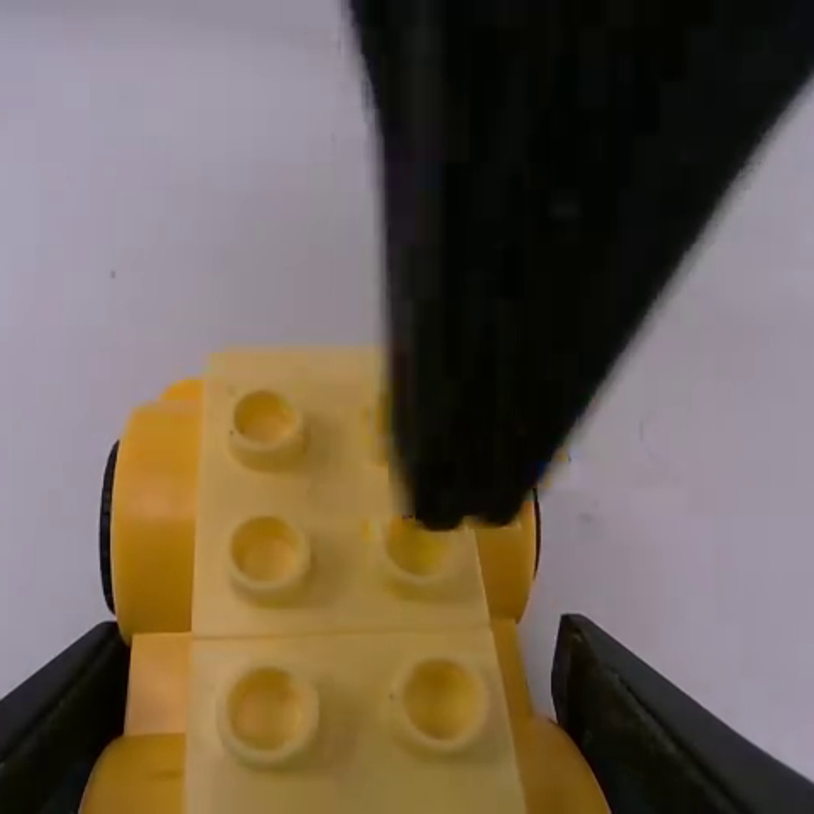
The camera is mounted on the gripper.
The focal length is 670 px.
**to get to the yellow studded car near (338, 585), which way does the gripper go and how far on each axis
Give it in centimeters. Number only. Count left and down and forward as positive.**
0.0, -2.8, -1.8

